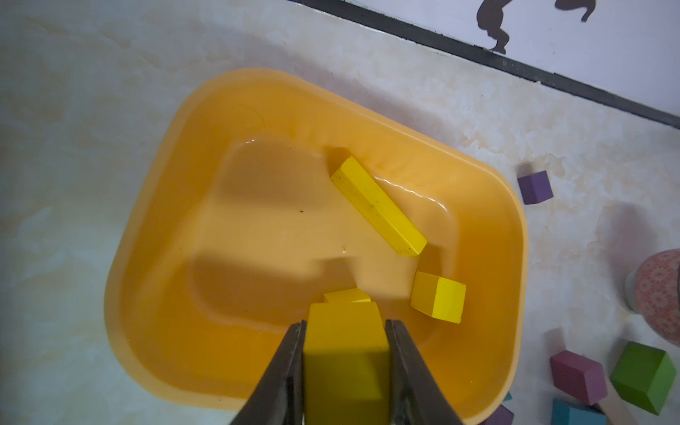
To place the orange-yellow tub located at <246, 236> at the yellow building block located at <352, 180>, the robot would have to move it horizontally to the right in the image.
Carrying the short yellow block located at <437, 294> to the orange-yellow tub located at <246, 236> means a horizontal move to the left in the frame.
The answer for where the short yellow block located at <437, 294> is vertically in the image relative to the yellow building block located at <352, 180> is down.
